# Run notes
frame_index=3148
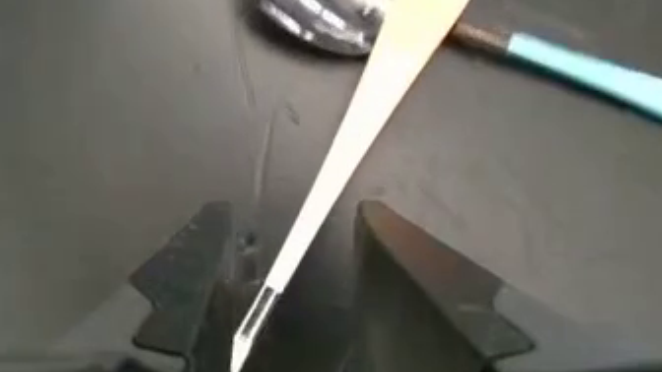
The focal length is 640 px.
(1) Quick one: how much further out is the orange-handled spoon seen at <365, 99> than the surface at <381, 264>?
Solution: about 2.6 inches
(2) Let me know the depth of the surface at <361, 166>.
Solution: about 6.7 inches
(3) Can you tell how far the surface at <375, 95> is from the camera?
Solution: about 6.3 inches
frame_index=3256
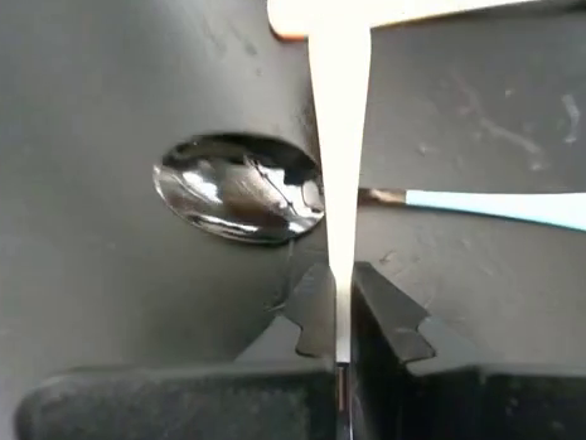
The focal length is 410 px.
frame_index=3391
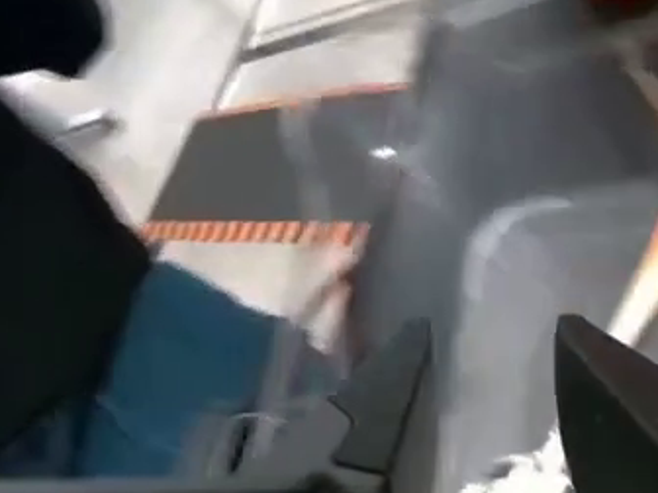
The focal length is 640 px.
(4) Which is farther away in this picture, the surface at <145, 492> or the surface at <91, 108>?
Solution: the surface at <91, 108>
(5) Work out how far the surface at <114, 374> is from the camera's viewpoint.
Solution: about 17.7 inches
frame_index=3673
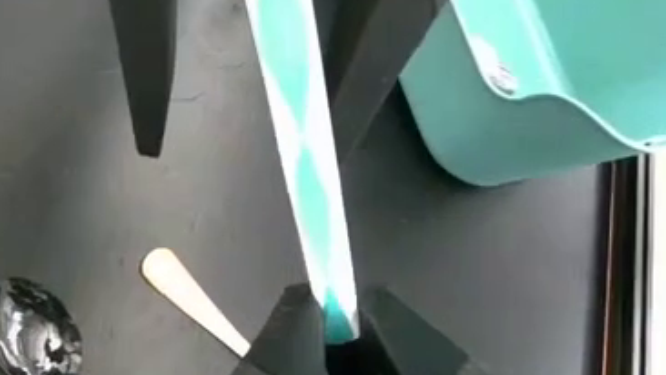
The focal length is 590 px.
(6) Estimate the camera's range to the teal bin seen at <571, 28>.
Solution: about 18.0 inches
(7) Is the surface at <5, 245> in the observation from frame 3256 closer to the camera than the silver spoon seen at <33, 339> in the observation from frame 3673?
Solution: yes
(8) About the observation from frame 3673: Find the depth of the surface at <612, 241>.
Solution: about 18.0 inches
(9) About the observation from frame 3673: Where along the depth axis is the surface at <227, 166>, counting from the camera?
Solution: about 12.2 inches
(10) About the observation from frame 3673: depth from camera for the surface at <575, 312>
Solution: about 16.4 inches
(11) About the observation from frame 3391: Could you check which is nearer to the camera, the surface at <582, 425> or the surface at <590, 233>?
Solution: the surface at <582, 425>
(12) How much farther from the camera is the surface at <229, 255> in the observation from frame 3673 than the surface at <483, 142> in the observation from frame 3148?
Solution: 4.8 inches
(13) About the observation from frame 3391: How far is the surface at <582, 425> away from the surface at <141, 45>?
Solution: about 112.5 inches
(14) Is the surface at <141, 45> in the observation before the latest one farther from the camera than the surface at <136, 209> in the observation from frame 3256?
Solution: yes
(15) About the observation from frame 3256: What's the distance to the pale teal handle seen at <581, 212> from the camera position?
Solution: about 5.3 inches
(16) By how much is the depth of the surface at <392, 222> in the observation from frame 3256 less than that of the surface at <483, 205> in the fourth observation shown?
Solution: 10.5 inches
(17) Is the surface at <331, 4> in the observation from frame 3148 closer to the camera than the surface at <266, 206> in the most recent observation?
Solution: yes
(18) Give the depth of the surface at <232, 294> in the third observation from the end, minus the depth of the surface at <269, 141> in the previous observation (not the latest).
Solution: -64.3 inches
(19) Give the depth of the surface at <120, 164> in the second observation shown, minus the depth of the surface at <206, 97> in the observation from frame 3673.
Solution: -7.1 inches
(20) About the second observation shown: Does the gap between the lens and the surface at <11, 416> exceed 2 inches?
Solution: yes
